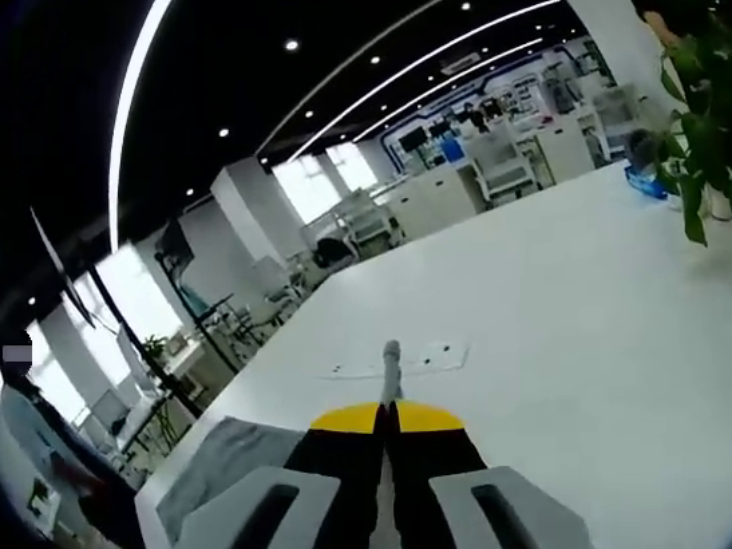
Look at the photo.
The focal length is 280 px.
Which is further into the scene, pixel column 315, row 346 or pixel column 518, row 99?
Pixel column 518, row 99.

How distant is pixel column 461, row 105 from pixel column 312, row 174? Round it.
About 147 inches.

I need the actual distance from pixel column 315, row 346 to pixel column 367, row 414, not the on-screen one. Round it.
About 24 inches.

Need the closer of pixel column 367, row 414 and pixel column 497, row 407 to the camera.
Pixel column 367, row 414.

Depth to pixel column 291, row 319, please. Round it.
About 41 inches.

Would you say pixel column 461, row 105 lies more than 400 inches from where the camera is?
Nope.

what is distance of pixel column 312, row 174 to the camera
Round it.
About 235 inches.

Can you estimate how far pixel column 291, row 319 is from pixel column 518, row 99? Round it.
About 244 inches.

